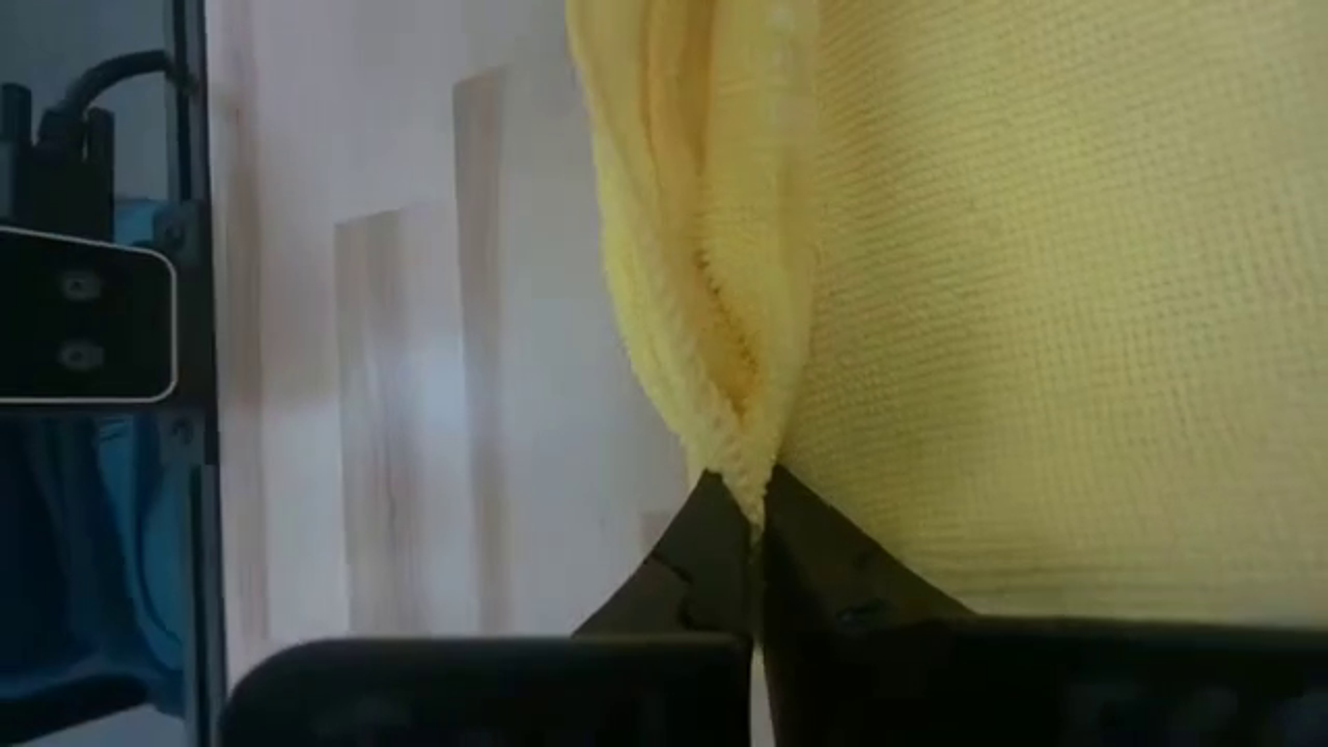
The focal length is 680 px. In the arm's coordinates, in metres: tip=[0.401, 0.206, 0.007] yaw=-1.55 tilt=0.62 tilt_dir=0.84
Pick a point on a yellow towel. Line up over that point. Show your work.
Yellow towel: pixel (1017, 175)
Where the gripper would land: (754, 483)
Error right in the picture ≈ 0.043 m
Error up in the picture ≈ 0.048 m
Picture right, in the arm's axes = (cos(yaw), sin(yaw)) = (cos(-1.55), sin(-1.55)) = (0.021, -1.000)
Picture up, in the arm's axes = (-sin(yaw), cos(yaw)) = (1.000, 0.021)
Move = error right × picture right + error up × picture up = 0.043 × (0.021, -1.000) + 0.048 × (1.000, 0.021) = (0.049, -0.042) m
Target = tip + move = (0.401, 0.206) + (0.049, -0.042) = (0.450, 0.164) m
Distance to move = √(0.049² + (-0.042)²) = 0.065 m
Lined up already (within 0.02 m)? 0.065 ≥ 0.02, so no
